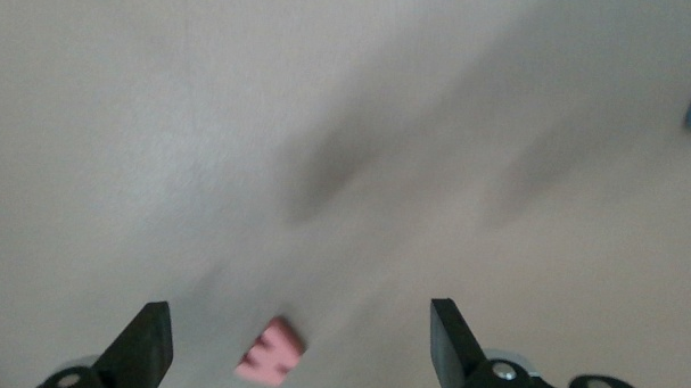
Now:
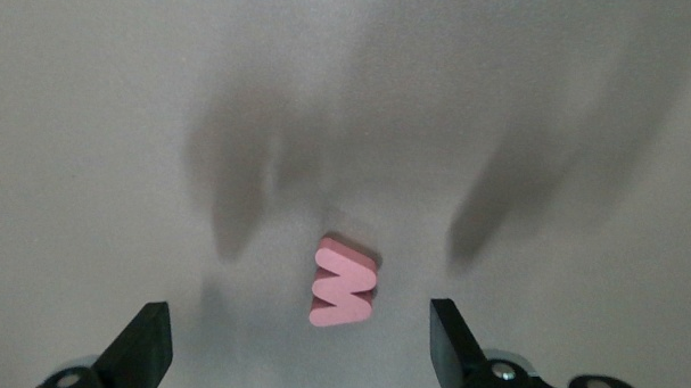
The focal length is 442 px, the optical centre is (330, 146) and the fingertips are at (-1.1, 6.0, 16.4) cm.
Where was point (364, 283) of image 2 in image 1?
[288, 361]
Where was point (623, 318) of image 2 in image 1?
out of view
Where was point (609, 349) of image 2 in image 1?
out of view
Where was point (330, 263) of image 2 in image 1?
[272, 336]
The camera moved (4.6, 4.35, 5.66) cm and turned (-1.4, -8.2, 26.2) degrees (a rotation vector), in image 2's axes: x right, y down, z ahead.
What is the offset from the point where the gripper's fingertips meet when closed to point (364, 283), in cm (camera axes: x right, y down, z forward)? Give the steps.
Match in image 1: (288, 361)
Lens distortion: small
Corrected for the turn = (288, 361) rotated by (1.4, 8.2, -26.2) degrees = (446, 333)
Disparity in x = 446 - 364 = 82 px
Pixels from centre = 446 - 330 = 116 px
Depth = (focal length * move right - pixels from centre * move ahead) / disparity = (442 * 4.6 - 116 * 5.66) / 82 = (2033.2 - 656.56) / 82 = 1376.64 / 82 = 16.8 cm
Right of the camera = (x - centre x) * depth / focal length = (364 - 330) * 16.8 / 442 = 1.3 cm
Down from the camera = (y - centre y) * depth / focal length = (283 - 146) * 16.8 / 442 = 5.2 cm
From the fingertips = (right, down, depth) - fingertips = (1.3, 5.2, 16.8) - (-1.1, 6.0, 16.4) = (2.4, -0.8, 0.4) cm
Would closing now pinch that exact spot? maybe
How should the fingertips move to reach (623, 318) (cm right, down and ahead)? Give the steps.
Match in image 1: out of view, so can't triangulate
Estimated depth ≈ 16.8 cm
Right of the camera ≈ 11.3 cm
Down from the camera ≈ 6.6 cm
From the fingertips = (right, down, depth) - fingertips = (11.3, 6.6, 16.8) - (-1.1, 6.0, 16.4) = (12.4, 0.6, 0.4) cm
Would closing now pinch that exact spot? no
